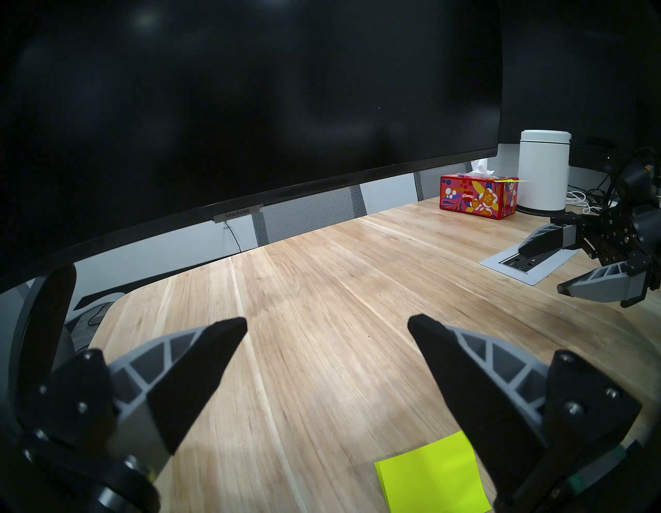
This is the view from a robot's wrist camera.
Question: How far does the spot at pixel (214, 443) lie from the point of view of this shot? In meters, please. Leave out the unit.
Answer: 0.233

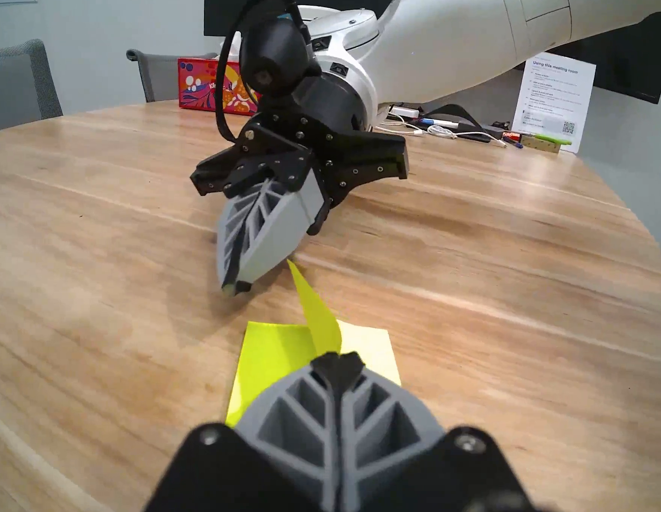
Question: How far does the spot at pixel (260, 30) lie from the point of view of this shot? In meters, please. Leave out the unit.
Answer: 0.203

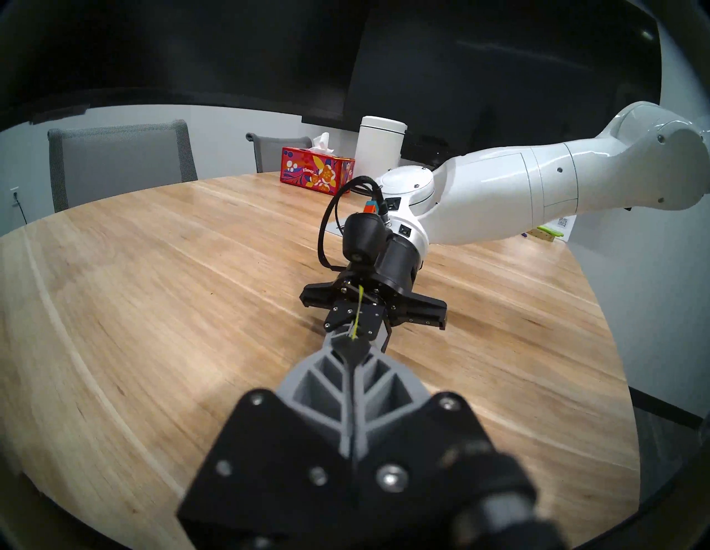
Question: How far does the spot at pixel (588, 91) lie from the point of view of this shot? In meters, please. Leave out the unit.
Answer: 0.812

